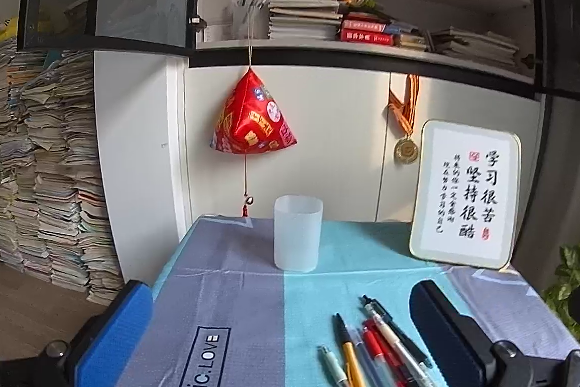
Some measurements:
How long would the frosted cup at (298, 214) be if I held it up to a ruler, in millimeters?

The object referred to as the frosted cup at (298, 214) is roughly 113 mm long.

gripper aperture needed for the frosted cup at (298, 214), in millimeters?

The real-world width of the frosted cup at (298, 214) is close to 64 mm.

